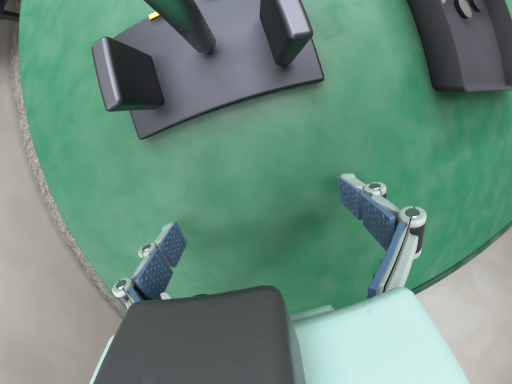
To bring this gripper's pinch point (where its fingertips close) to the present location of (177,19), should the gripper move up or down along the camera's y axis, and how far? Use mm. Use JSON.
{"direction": "up", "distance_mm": 99}

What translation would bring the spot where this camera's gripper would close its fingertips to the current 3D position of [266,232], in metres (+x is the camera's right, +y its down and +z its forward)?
(0.009, 0.025, 0.045)

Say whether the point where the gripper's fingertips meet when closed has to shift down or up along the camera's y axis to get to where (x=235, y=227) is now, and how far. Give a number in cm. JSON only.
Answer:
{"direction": "down", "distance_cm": 1.9}

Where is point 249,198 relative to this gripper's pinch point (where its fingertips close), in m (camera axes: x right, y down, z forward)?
(-0.008, -0.011, 0.031)

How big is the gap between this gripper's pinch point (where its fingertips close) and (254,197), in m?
0.03

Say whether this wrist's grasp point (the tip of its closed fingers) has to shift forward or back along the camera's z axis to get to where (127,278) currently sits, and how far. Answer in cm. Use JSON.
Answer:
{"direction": "back", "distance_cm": 6.4}

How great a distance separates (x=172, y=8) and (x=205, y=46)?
0.212ft

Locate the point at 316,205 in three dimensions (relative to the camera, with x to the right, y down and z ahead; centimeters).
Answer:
(6.0, 1.3, 20.6)

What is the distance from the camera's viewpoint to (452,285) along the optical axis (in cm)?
118.6

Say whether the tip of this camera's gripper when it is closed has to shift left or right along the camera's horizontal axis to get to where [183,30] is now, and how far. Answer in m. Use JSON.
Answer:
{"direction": "left", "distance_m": 0.040}

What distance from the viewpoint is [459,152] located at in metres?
0.18

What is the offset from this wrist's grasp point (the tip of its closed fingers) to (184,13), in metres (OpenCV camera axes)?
(-0.035, -0.100, -0.101)

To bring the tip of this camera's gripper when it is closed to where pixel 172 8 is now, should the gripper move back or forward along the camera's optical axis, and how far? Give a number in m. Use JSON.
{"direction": "back", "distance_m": 0.110}

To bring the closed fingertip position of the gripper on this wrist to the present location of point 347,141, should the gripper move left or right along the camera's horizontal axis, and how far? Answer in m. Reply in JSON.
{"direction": "right", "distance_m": 0.084}

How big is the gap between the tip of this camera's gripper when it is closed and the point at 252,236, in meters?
0.06

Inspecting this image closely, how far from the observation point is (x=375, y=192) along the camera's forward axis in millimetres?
118

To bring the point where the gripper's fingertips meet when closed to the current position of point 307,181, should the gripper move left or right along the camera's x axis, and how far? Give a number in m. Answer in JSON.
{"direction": "right", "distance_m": 0.047}

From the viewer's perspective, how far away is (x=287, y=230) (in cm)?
21.6
